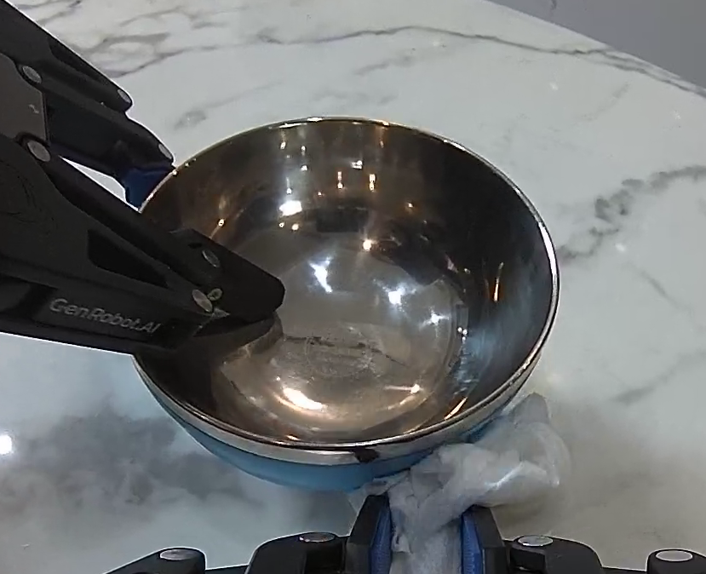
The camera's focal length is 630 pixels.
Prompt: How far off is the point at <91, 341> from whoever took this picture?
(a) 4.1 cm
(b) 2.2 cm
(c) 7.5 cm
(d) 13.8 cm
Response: d

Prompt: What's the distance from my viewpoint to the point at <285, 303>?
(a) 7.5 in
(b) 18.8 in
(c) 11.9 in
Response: a

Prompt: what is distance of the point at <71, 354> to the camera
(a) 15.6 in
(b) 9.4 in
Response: b

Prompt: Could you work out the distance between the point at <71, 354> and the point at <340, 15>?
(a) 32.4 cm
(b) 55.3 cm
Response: a

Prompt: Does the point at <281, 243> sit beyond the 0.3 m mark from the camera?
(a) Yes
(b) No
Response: b

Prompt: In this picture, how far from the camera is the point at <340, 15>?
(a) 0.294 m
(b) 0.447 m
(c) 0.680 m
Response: b

